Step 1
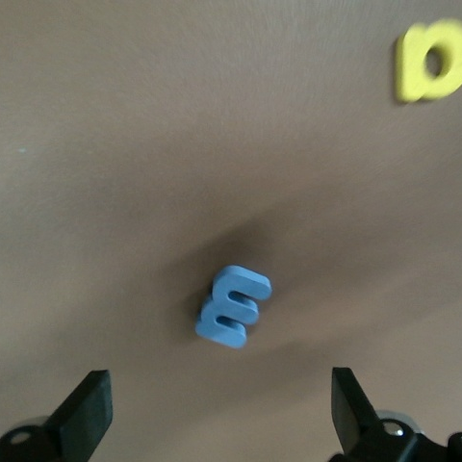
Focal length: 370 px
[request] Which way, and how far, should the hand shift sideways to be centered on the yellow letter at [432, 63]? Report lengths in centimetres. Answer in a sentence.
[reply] Seen from the wrist camera, the yellow letter at [432, 63] is offset from the fingertips by 8.1 centimetres to the right.
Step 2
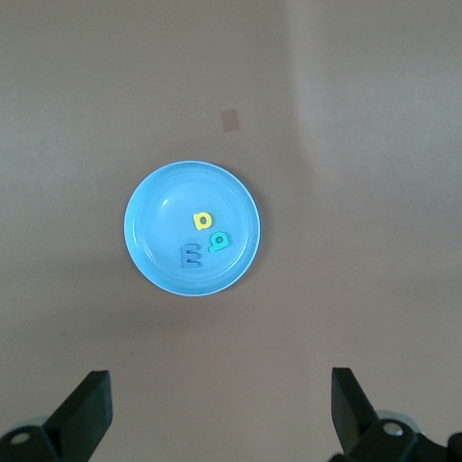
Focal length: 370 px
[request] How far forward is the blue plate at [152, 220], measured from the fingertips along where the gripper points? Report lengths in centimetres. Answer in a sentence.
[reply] Measured along the approach axis, the fingertips are short of the blue plate at [152, 220] by 39.9 centimetres.
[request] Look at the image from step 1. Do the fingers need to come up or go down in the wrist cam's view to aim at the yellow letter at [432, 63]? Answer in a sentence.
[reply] The gripper, to aim squarely at the yellow letter at [432, 63], must move in the image up.
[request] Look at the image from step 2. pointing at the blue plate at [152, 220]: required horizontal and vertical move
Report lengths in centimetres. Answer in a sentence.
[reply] The lateral and vertical move bringing the gripper in line with the blue plate at [152, 220] is 13.1 centimetres to the left and 4.9 centimetres up.
